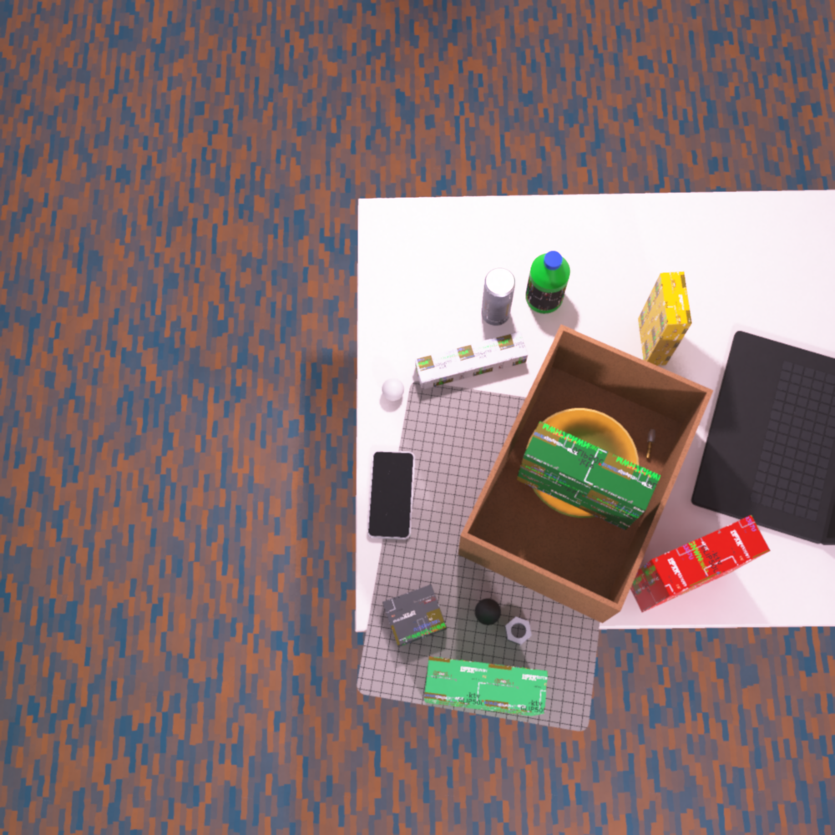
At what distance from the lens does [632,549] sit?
1.622 meters

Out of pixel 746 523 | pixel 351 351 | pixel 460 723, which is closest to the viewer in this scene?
pixel 746 523

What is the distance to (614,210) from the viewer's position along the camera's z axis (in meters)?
1.874

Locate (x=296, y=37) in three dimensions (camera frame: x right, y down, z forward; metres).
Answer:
(-0.338, -1.064, 2.832)

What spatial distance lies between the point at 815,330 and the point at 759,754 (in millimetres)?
1010

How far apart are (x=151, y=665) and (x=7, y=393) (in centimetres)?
78.0

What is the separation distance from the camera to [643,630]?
7.646ft

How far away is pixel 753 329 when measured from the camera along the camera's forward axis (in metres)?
1.799

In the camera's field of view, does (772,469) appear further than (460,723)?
No

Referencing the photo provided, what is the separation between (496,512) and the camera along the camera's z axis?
1.703m

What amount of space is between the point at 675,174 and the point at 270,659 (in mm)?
1616

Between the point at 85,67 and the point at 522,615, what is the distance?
6.746 feet

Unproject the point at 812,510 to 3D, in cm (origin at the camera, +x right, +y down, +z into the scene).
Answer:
(65.9, 15.5, 168.8)

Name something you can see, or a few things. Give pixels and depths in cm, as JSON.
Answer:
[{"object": "nut", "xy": [525, 626], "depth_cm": 162.9}, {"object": "box", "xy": [414, 615], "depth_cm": 163.0}]

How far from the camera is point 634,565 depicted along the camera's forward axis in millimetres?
1506

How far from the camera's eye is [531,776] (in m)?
2.241

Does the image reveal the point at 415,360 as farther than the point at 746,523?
Yes

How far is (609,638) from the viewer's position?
2327 millimetres
